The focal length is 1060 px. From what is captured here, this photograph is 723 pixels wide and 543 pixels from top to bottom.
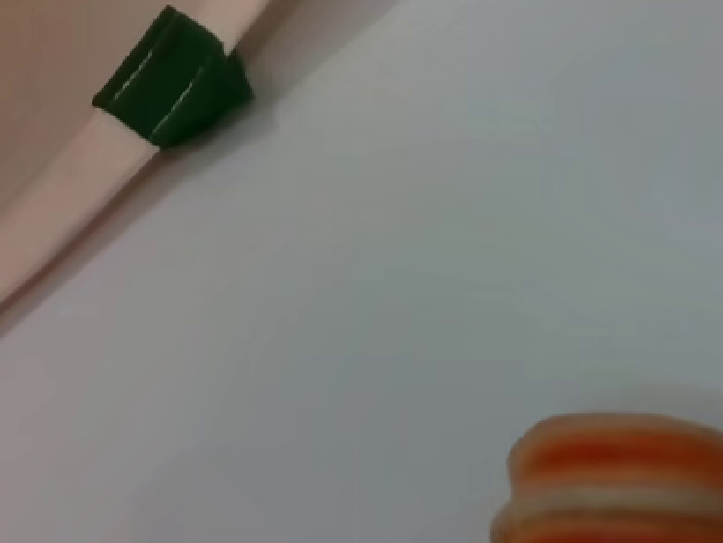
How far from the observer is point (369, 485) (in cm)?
25.4

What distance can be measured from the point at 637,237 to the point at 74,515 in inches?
6.33

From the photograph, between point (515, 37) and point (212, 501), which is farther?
point (515, 37)

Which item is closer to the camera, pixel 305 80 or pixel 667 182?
pixel 667 182

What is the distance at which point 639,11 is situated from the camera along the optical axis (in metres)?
0.322

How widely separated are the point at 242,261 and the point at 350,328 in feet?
0.144

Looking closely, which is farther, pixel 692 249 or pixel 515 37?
pixel 515 37

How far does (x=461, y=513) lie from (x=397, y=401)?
36 mm

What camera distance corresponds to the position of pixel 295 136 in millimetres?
334

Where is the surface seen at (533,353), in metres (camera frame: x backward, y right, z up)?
(-0.264, 0.043, -0.021)

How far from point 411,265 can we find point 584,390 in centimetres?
6.3

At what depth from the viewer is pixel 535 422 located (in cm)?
25.2

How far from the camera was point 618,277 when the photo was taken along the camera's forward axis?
271 mm

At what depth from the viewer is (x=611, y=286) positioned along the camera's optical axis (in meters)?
0.270

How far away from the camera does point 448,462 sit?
252 mm

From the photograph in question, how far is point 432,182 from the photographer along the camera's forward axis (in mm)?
308

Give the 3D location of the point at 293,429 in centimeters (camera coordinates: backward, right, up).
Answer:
(-27.0, -1.7, -4.0)

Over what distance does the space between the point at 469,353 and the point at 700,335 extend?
2.24 inches

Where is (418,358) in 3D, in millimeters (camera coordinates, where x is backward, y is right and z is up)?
(-273, 15, -22)

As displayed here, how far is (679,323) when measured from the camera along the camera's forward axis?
0.259m

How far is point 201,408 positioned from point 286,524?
45 mm
